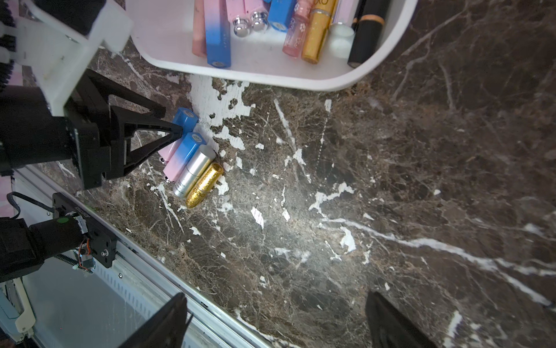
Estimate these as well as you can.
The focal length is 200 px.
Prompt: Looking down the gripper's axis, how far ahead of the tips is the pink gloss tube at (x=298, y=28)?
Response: 15.5 cm

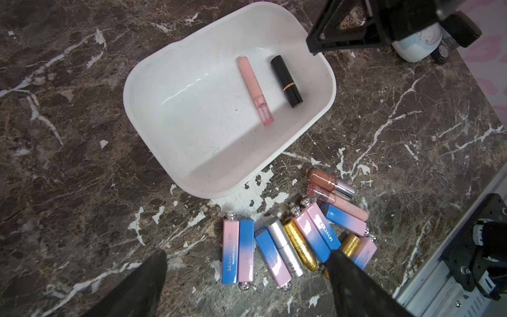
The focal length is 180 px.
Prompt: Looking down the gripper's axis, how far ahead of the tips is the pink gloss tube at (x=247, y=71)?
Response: 23.2 cm

